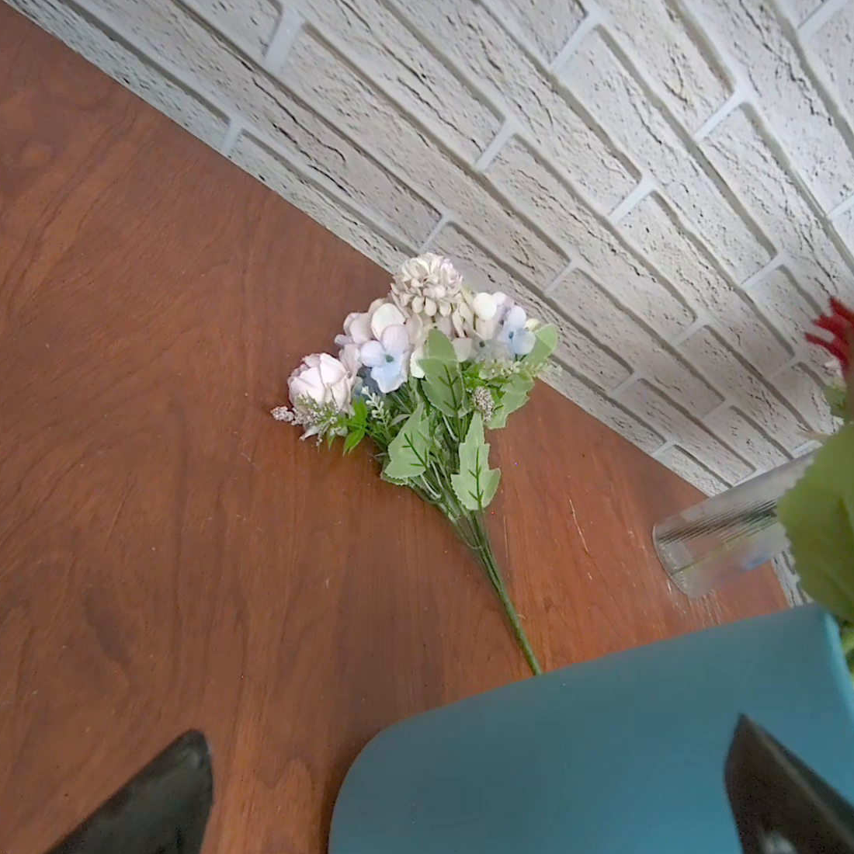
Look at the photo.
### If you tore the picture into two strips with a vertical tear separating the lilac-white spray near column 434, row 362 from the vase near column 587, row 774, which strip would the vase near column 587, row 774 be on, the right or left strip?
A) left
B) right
B)

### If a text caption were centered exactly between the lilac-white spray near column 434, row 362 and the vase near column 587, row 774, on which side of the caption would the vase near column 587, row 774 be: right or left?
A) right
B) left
A)

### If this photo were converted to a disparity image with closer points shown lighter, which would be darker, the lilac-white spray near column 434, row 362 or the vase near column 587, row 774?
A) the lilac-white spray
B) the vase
A)

